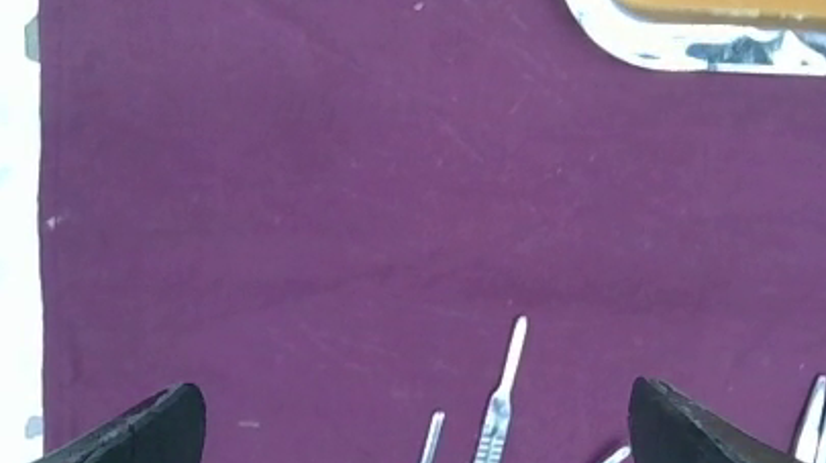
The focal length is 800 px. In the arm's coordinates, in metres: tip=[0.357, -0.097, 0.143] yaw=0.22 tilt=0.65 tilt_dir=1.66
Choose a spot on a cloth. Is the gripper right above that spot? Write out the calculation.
Cloth: pixel (341, 139)
Spot straight below the gripper: (396, 256)
Gap right in the picture ≈ -0.018 m
Gap up in the picture ≈ 0.040 m
Picture right, in the arm's axes = (cos(yaw), sin(yaw)) = (cos(0.22), sin(0.22)) = (0.976, 0.218)
Picture up, in the arm's axes = (-sin(yaw), cos(yaw)) = (-0.218, 0.976)
Move = gap right * picture right + gap up * picture up = -0.018 * (0.976, 0.218) + 0.040 * (-0.218, 0.976) = (-0.026, 0.035) m
Goal = tip + move = (0.357, -0.097) + (-0.026, 0.035) = (0.331, -0.062) m
Length of the move = sqrt((-0.026)^2 + 0.035^2) = 0.044 m
Lined up (within 0.02 m)? 0.044 >= 0.02, so no
